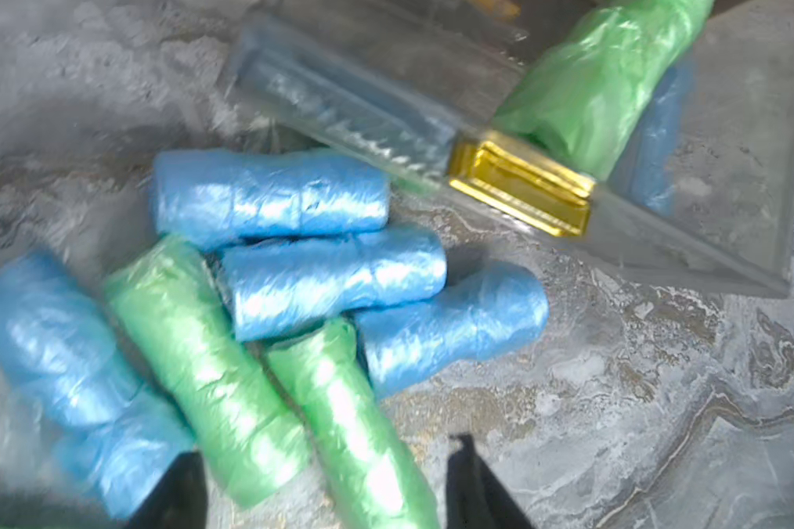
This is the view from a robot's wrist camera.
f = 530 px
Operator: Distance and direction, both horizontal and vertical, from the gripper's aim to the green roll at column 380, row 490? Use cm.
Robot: 2.1 centimetres right / 11.7 centimetres down
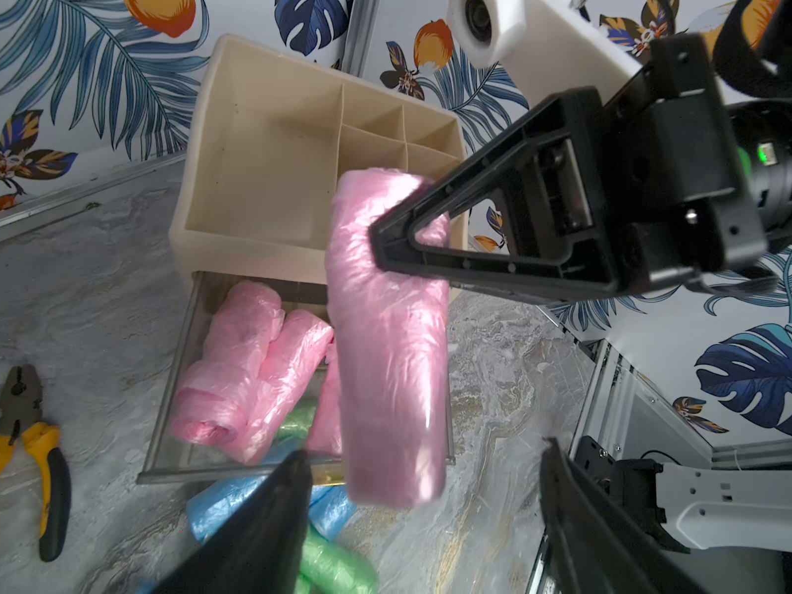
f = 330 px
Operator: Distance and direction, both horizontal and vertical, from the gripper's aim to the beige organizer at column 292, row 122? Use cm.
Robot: 12.0 centimetres left / 7.3 centimetres up
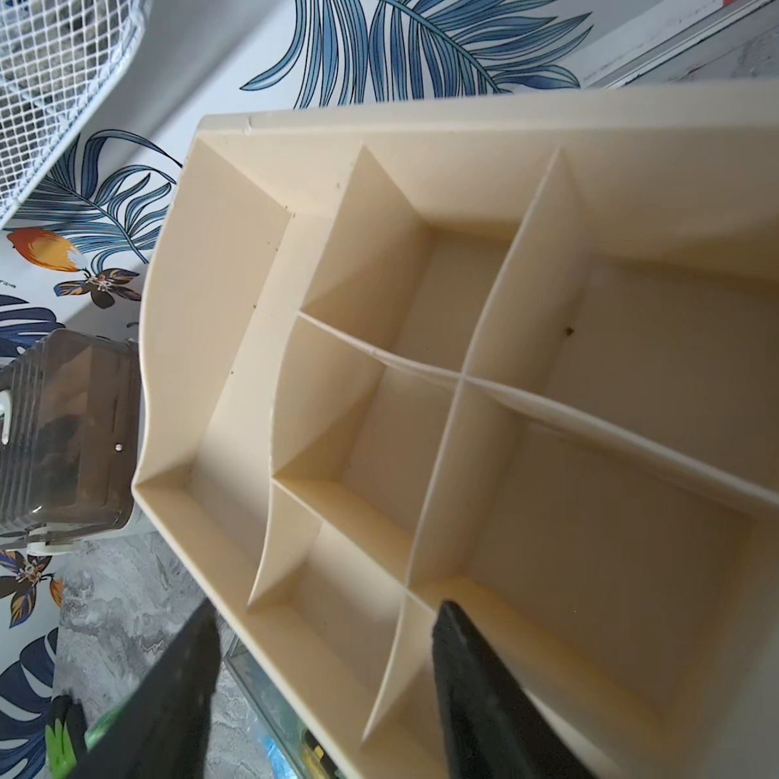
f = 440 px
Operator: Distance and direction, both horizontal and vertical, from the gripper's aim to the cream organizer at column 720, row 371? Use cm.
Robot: 9.1 centimetres right / 4.4 centimetres up
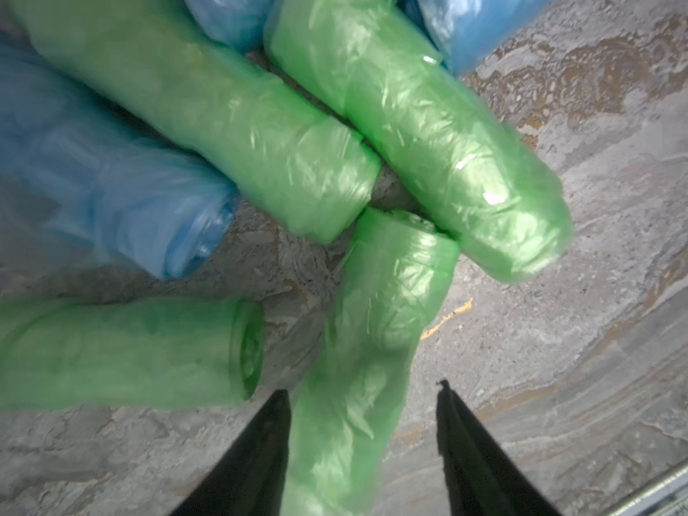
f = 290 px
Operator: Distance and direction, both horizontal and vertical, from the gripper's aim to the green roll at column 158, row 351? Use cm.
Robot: 7.1 centimetres left / 1.2 centimetres up
